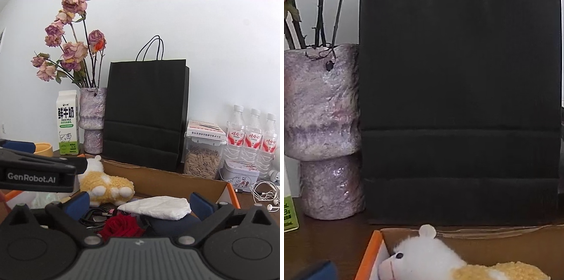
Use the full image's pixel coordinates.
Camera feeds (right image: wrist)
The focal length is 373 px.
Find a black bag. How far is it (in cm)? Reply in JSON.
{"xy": [460, 98], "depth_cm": 44.8}
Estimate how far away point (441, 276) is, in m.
0.258
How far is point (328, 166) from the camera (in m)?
0.484
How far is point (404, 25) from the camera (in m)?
0.428
